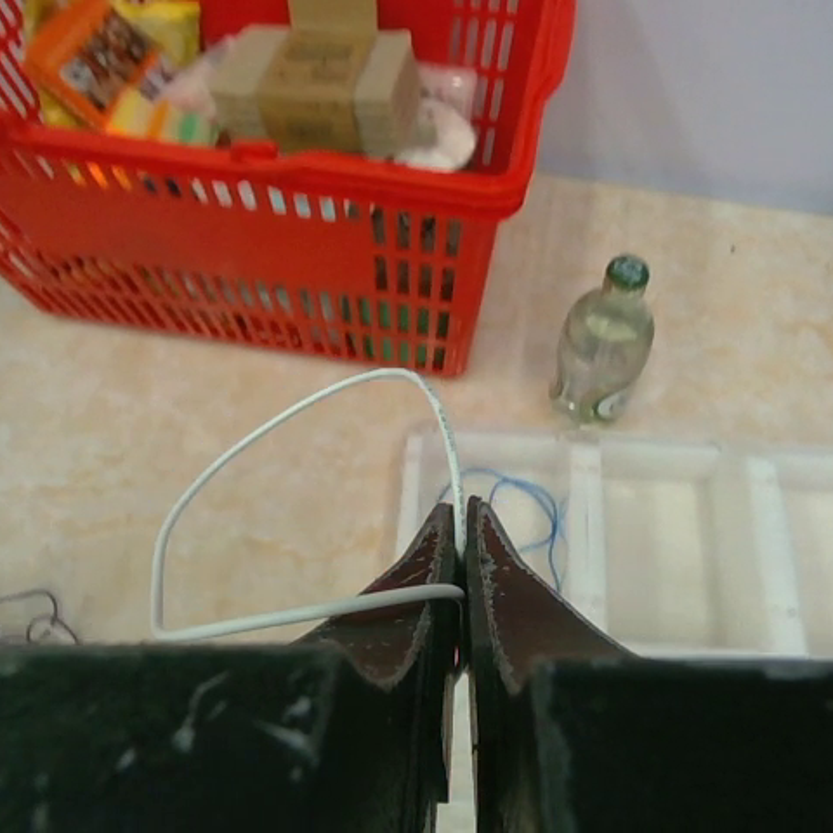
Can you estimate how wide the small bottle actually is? 6.0 cm
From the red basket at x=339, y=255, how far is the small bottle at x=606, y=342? 18.7 cm
